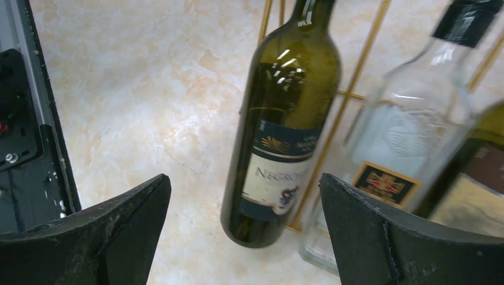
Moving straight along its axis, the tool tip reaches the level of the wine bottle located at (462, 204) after 1 centimetre.
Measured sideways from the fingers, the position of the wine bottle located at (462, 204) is 17 centimetres to the right.
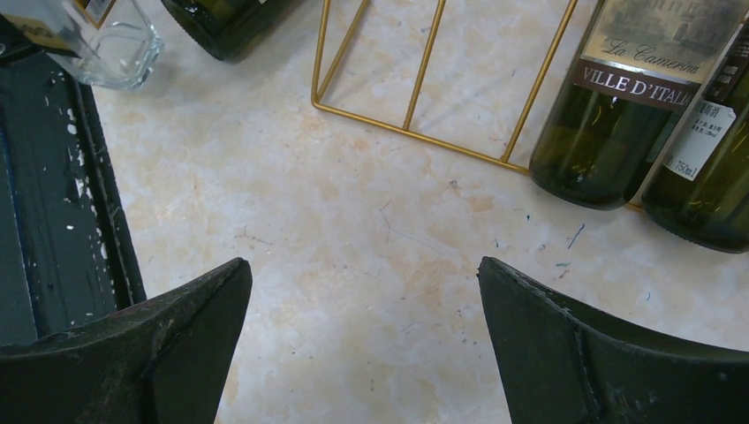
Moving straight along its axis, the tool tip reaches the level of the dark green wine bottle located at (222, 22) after 24 centimetres.
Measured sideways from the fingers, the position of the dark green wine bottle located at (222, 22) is 12 centimetres to the left.
